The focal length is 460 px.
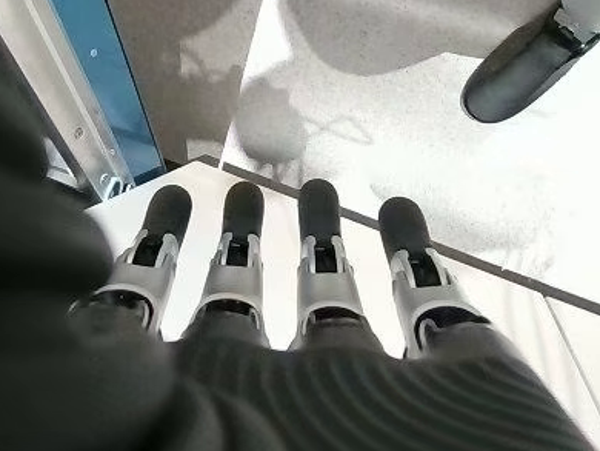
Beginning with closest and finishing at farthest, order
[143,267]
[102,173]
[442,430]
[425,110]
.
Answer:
[442,430]
[143,267]
[102,173]
[425,110]

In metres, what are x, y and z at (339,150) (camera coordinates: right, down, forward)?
(0.048, -0.096, 0.581)

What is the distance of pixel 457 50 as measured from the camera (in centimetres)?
49.4

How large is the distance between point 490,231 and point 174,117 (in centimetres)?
44.1

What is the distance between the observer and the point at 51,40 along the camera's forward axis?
27.1cm

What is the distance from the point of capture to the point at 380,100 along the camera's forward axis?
53.6 centimetres

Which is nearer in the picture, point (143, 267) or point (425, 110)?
point (143, 267)

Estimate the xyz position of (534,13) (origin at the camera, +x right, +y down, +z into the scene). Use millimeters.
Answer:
(225, -206, 463)

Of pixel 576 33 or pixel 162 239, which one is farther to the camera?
pixel 576 33

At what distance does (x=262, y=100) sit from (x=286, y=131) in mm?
51

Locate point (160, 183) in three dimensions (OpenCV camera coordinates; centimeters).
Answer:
(-13.6, -4.1, 43.0)

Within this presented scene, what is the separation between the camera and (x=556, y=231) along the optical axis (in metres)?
0.55

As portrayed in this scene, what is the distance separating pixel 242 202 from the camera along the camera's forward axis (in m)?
0.14

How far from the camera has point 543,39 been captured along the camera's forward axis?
1.433ft

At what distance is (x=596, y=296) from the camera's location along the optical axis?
1.885ft

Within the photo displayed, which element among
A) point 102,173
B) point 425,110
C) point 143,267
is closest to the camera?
point 143,267

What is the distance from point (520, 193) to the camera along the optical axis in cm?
53.8

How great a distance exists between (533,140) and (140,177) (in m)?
0.41

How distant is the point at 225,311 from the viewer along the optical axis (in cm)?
9.5

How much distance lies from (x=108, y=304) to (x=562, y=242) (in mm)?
571

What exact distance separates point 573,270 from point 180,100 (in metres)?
0.53

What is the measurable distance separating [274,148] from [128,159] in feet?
0.82

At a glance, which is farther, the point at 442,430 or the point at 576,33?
the point at 576,33
